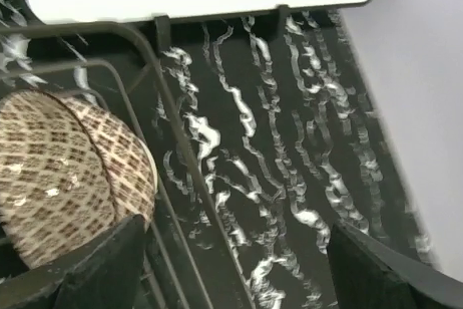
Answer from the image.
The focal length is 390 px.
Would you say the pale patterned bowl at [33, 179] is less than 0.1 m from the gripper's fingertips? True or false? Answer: false
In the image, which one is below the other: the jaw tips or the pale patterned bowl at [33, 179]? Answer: the jaw tips
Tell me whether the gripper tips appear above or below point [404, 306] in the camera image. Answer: above
